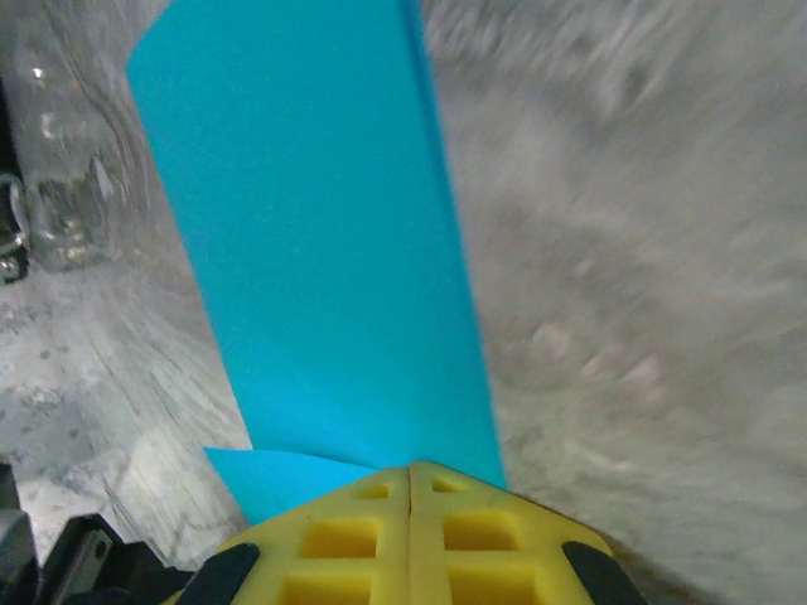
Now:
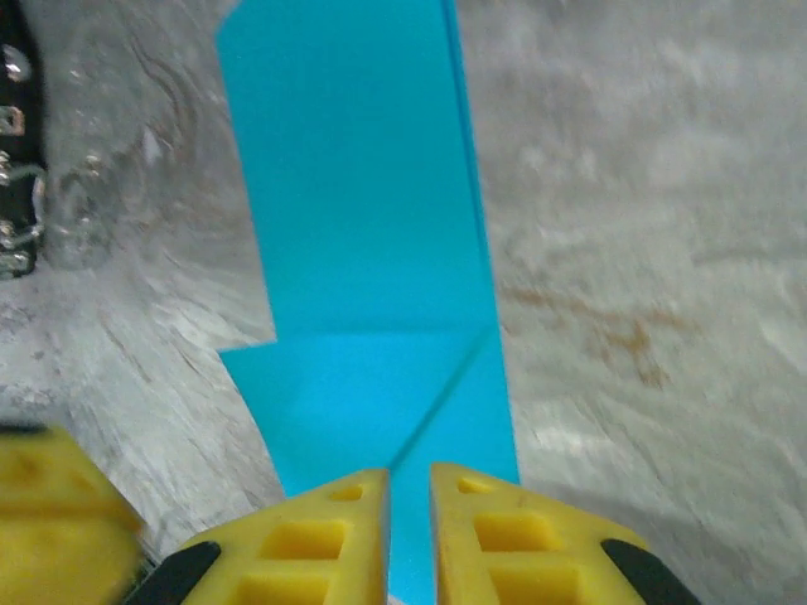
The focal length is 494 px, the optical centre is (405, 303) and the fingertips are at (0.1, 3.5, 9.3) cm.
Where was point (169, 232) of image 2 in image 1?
[134, 277]
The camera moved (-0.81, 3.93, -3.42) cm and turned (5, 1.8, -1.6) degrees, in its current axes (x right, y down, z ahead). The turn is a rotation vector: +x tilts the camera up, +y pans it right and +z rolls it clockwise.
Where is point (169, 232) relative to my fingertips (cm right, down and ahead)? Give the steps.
Match in image 1: (134, 277)
Lens distortion: small
Without the rotation = (134, 277) rotated by (-5, -1.8, 1.6) degrees = (114, 312)
Shift in y = 312 - 232 = 80 px
Pixels from centre = 312 - 303 = 9 px
Depth = (focal length * move down - pixels from centre * move ahead) / shift = (494 * 3.93 - 9 * (-3.42)) / 80 = (1941.42 - (-30.78)) / 80 = 1972.2 / 80 = 24.7 cm
Right of the camera = (x - centre x) * depth / focal length = (169 - 405) * 24.7 / 494 = -11.8 cm
Down from the camera = (y - centre y) * depth / focal length = (232 - 303) * 24.7 / 494 = -3.6 cm
Offset = (right, down, depth) - fingertips = (-11.8, -3.6, 24.7) - (0.1, 3.5, 9.3) = (-11.9, -7.1, 15.4) cm
Is that point where the fingertips would close? no
